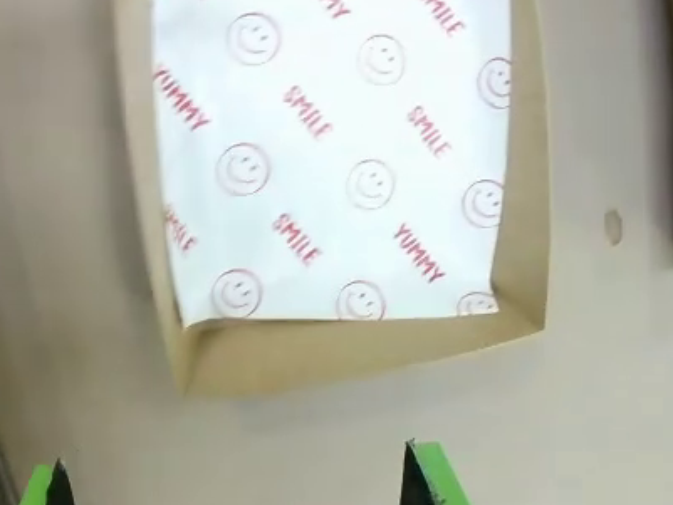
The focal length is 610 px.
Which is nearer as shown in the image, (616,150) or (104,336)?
(104,336)

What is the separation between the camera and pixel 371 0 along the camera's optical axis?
0.656ft

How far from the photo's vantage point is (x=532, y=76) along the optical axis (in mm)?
195

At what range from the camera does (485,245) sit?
0.228m

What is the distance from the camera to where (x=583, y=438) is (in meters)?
0.278

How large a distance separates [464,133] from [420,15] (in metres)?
0.045

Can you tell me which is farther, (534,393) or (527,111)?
(534,393)

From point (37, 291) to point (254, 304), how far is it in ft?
0.258

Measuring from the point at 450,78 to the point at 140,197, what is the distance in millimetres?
117

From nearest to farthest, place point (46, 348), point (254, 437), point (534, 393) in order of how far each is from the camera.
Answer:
point (46, 348)
point (254, 437)
point (534, 393)

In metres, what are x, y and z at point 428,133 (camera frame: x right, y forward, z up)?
(0.034, 0.216, 0.043)

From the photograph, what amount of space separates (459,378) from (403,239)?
0.225ft

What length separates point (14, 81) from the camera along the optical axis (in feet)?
0.592

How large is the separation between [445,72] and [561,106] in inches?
2.19

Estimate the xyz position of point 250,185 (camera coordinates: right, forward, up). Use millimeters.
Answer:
(-29, 206, 23)

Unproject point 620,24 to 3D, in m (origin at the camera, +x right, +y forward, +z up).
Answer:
(0.124, 0.231, 0.097)

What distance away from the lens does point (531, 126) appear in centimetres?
20.1

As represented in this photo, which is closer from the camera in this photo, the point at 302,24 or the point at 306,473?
the point at 302,24

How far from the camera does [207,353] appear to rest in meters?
0.202

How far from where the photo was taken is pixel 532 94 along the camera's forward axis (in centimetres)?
19.7

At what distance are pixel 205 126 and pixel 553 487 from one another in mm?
237

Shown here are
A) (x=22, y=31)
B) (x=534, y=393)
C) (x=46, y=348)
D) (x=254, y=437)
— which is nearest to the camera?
(x=22, y=31)

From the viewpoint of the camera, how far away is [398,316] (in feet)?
0.744
